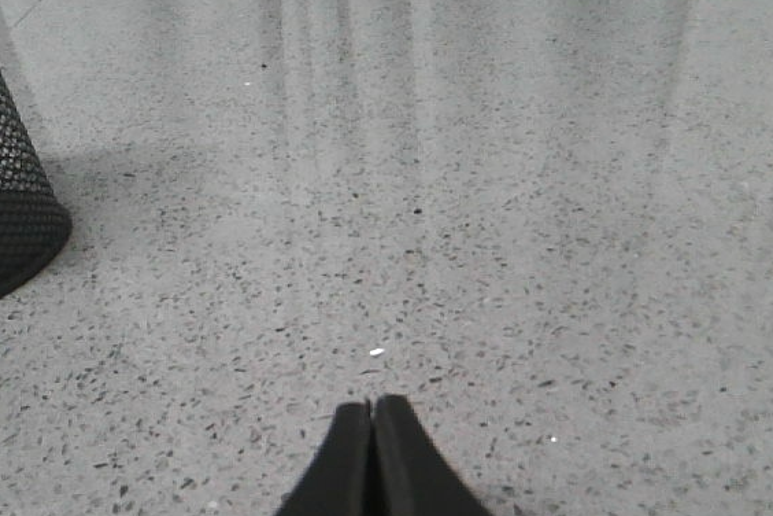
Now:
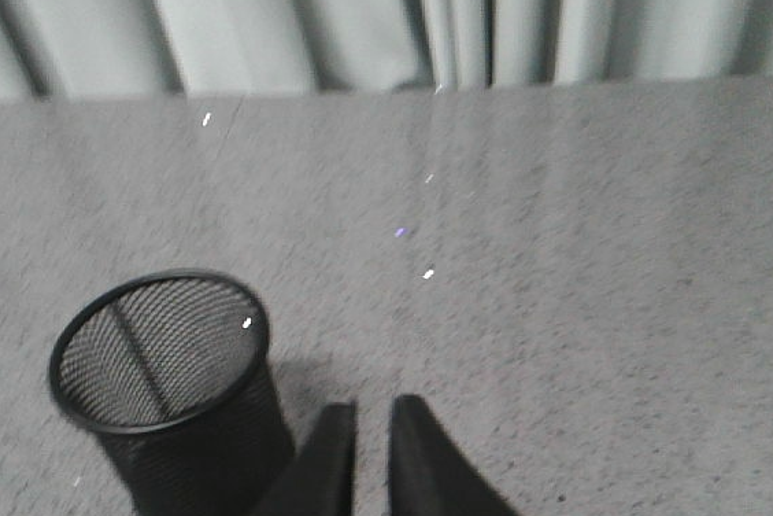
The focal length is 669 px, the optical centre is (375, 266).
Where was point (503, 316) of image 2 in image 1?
[348, 87]
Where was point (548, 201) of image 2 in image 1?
[397, 7]
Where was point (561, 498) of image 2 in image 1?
[418, 207]
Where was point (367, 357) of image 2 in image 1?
[181, 137]
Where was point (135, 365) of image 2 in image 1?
out of view
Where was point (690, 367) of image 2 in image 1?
[560, 92]
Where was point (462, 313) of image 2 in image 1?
[300, 91]
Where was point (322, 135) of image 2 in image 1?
out of view
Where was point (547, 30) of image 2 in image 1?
out of view
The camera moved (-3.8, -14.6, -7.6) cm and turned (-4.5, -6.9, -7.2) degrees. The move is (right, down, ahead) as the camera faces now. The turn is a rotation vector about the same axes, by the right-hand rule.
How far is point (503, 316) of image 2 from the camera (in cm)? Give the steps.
Same point in image 1: (348, 87)
Lens distortion: small
With the camera's turn undone = (348, 87) rotated by (4.5, 6.9, 7.2) degrees = (456, 32)
Shift in y = 32 - 316 = -284 px
Pixels from centre = 32 - 266 = -234 px
Depth = (focal length × move down - pixels from centre × move ahead) / shift = (669 × (-14.6) - (-234) × (-7.6)) / (-284) = (-9767.4 - 1778.4) / (-284) = -11545.8 / (-284) = 40.7 cm
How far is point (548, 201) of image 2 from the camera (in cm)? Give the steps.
Same point in image 1: (397, 7)
Lens distortion: small
With the camera's turn undone = (397, 7) rotated by (4.5, 6.9, 7.2) degrees = (518, -49)
Shift in y = -49 - 201 = -250 px
Pixels from centre = -49 - 266 = -315 px
Depth = (focal length × move down - pixels from centre × move ahead) / shift = (669 × (-14.6) - (-315) × (-7.6)) / (-250) = (-9767.4 - 2394) / (-250) = -12161.4 / (-250) = 48.6 cm
